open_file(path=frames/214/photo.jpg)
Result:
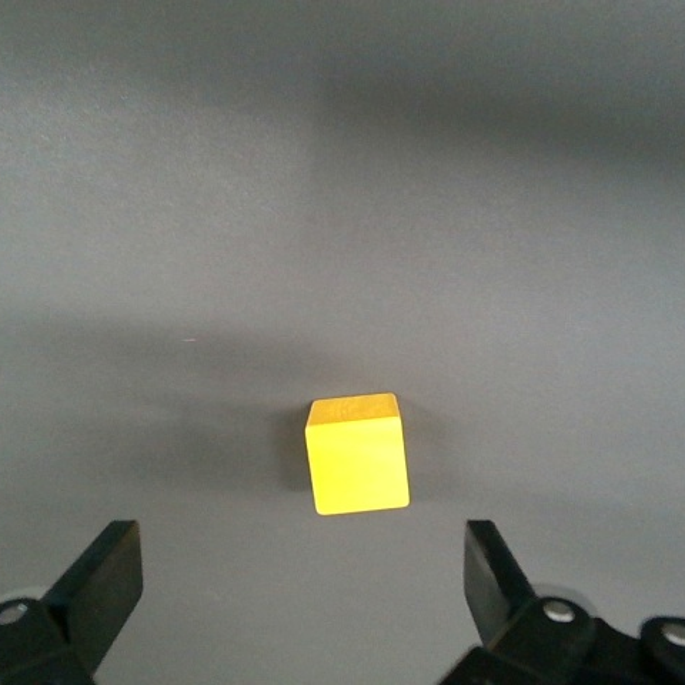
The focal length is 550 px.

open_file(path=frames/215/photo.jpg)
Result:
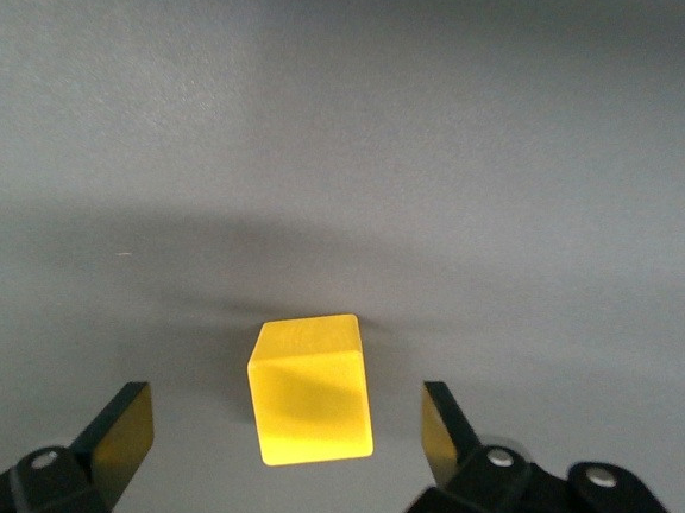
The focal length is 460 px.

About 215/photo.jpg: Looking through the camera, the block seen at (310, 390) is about 19.5 cm away.
